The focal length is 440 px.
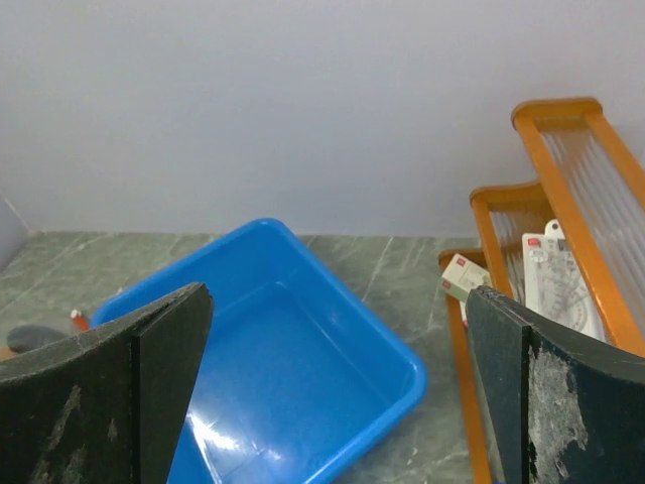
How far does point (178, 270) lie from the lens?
67.2 centimetres

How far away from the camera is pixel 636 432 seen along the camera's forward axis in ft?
0.187

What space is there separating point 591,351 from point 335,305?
54.9 centimetres

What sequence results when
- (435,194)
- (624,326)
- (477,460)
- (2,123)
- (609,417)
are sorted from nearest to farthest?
1. (609,417)
2. (624,326)
3. (477,460)
4. (435,194)
5. (2,123)

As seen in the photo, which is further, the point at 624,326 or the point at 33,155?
the point at 33,155

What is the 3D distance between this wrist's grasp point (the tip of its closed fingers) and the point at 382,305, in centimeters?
58.3

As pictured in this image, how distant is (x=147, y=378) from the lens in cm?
10.8

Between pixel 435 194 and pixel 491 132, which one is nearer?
pixel 491 132

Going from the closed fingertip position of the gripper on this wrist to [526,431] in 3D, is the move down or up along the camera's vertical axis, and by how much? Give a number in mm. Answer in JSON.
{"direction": "down", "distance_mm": 25}

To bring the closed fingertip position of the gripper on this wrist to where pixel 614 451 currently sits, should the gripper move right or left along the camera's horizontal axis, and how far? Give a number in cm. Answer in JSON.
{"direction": "right", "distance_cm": 3.8}

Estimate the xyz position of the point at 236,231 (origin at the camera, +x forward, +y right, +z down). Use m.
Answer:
(0.707, -0.136, -0.017)

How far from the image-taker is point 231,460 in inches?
23.08

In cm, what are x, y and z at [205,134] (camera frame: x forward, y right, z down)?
(74.1, -19.4, -17.8)

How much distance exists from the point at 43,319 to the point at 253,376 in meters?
0.427

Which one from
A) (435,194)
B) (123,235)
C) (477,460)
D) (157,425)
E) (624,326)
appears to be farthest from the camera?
(123,235)

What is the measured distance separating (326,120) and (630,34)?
0.418 metres

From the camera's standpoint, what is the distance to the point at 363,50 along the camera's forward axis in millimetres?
592

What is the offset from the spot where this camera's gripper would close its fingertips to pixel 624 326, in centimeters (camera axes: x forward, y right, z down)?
(17.4, 23.1, 4.8)

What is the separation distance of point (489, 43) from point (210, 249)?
493 millimetres

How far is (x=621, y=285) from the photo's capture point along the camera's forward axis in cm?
37.4

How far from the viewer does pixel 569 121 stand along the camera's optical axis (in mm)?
520

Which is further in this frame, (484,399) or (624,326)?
(484,399)

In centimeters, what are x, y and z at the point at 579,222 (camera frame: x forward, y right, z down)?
(39.8, 24.6, -1.9)

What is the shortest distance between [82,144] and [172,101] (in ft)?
0.727

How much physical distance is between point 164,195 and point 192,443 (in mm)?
461

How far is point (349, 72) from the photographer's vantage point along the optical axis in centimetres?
61.6

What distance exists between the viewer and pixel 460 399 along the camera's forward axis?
1.925 ft
